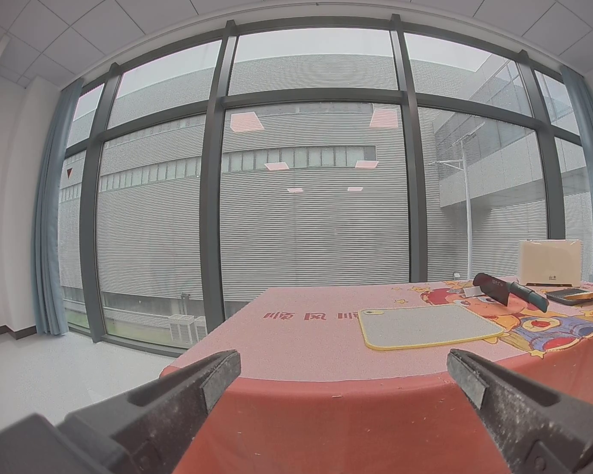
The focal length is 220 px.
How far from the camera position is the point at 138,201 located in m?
1.786

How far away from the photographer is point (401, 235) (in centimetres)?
147.6

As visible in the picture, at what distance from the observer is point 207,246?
1571mm

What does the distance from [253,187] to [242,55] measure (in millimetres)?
1265

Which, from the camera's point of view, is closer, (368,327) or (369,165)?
(368,327)

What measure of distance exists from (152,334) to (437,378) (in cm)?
225.8

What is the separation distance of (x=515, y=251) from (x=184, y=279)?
105.38 inches

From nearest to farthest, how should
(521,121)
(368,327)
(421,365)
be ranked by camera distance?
(421,365)
(368,327)
(521,121)

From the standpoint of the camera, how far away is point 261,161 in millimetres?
1653

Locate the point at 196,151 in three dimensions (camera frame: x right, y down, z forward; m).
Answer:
(-0.809, -0.675, 1.693)

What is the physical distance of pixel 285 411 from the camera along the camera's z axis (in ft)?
0.693

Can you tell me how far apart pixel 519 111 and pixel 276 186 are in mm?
2285

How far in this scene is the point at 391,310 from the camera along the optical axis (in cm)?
47.9

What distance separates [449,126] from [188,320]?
2600 millimetres

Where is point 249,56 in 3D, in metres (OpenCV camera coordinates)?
(-0.473, -1.590, 1.683)

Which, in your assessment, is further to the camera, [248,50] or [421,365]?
[248,50]

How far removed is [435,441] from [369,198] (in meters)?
1.486

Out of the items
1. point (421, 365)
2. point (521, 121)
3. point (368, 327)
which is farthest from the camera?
point (521, 121)

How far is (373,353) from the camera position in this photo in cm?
29.2

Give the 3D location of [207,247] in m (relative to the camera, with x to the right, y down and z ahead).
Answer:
(-0.630, 0.071, 1.571)

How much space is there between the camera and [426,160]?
1435 millimetres

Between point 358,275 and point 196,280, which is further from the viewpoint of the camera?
point 196,280

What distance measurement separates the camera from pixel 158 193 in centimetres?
175.0
